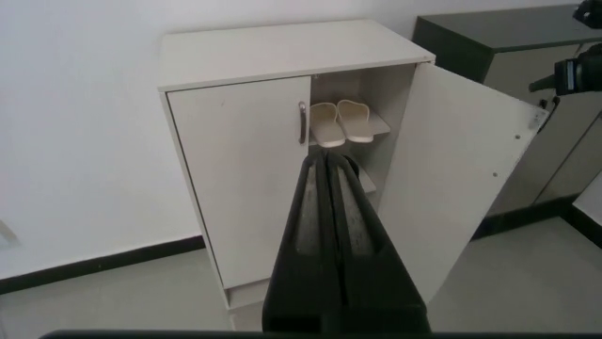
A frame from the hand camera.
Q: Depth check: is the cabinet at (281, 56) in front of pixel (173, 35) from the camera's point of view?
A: Yep
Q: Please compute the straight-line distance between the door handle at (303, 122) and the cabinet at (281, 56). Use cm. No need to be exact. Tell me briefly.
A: Somewhere around 13 cm.
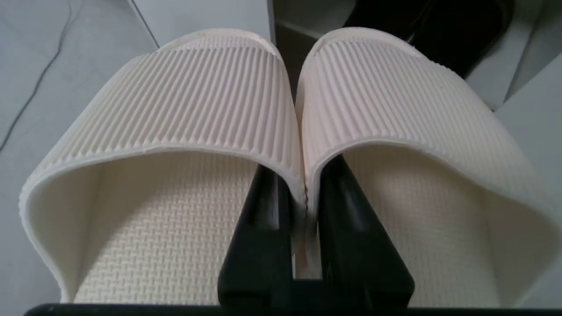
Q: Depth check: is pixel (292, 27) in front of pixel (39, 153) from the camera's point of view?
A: Yep
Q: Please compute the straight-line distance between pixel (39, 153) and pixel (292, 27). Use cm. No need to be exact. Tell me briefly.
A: Somewhere around 85 cm.
